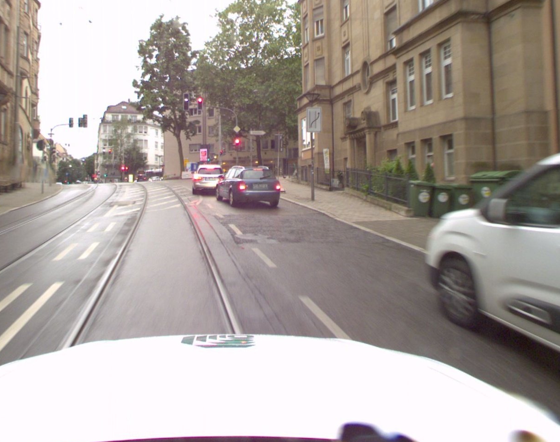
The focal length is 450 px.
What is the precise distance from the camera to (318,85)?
93.0 feet

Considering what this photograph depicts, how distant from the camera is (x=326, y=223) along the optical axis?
12.2 meters

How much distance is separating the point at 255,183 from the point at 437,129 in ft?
21.4

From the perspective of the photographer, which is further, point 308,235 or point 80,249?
point 308,235

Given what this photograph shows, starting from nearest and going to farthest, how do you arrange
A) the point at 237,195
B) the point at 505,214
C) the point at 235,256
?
1. the point at 505,214
2. the point at 235,256
3. the point at 237,195

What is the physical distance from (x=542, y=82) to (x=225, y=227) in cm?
1026

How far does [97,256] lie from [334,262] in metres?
3.82

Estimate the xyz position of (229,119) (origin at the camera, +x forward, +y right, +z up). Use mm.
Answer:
(56240, -6765, 12967)

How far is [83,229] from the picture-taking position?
9.97 m

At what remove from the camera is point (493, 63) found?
48.5ft

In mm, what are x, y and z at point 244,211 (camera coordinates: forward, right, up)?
(14397, -1223, 316)

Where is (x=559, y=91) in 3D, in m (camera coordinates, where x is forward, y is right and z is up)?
(13.89, 7.91, 3.77)

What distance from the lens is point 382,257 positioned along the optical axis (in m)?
7.96

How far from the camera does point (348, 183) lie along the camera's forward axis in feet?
71.3

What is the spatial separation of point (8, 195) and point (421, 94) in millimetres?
19275

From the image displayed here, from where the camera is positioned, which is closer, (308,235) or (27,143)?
(308,235)

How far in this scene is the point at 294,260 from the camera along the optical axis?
7258 millimetres

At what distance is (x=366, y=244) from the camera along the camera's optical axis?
9.19m

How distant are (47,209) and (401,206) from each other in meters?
11.7

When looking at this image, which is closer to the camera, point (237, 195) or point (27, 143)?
point (237, 195)

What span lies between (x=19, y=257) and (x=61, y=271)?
1500 mm

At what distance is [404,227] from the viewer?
36.9ft

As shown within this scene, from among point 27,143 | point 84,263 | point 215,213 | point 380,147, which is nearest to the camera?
point 84,263
